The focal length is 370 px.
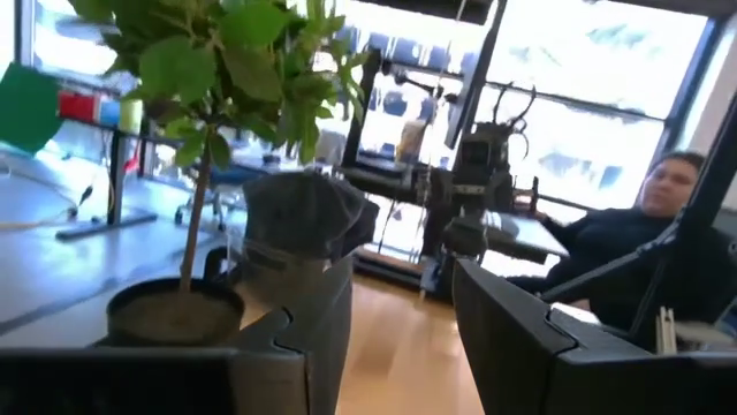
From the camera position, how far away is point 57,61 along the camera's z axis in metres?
3.435

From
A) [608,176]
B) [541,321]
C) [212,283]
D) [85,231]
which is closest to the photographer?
[541,321]

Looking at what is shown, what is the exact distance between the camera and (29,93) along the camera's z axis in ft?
9.854

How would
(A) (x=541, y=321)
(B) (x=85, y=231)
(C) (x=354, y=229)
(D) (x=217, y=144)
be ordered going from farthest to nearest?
(B) (x=85, y=231) → (C) (x=354, y=229) → (D) (x=217, y=144) → (A) (x=541, y=321)

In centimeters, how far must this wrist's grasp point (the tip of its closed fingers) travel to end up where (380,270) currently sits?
71.9

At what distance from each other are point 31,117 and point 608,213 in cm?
414.9

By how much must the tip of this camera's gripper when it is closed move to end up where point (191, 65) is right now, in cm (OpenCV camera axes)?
(-13.0, -11.6, 13.6)

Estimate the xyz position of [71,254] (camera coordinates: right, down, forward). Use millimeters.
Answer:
(-1715, 248, 2108)

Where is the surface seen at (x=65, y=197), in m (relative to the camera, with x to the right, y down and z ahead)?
(-2.316, -0.098, 2.783)

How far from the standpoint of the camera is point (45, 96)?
300.4 cm

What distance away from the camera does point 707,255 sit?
646 millimetres

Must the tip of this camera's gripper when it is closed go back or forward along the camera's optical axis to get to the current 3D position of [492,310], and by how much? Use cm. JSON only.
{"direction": "back", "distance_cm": 2.8}

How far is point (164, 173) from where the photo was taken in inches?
137.07

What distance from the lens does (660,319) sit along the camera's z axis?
67.4cm

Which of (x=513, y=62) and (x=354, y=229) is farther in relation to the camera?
(x=513, y=62)

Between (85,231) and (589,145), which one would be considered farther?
(589,145)

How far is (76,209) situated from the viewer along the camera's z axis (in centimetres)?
264.1

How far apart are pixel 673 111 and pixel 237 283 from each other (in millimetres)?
3253

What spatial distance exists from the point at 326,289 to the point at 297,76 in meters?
0.273

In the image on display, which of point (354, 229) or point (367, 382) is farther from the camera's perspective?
point (354, 229)

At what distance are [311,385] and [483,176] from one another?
0.537m

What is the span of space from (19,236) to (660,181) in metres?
3.248

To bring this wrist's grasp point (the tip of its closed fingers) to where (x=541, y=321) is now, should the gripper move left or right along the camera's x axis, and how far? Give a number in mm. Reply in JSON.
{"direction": "right", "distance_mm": 21}

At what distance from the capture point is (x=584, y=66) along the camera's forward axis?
9.410ft

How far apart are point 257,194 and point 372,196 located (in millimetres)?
710

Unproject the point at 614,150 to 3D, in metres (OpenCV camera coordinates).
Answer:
(1.902, -0.472, 2.900)

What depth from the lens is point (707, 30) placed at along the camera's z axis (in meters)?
2.509
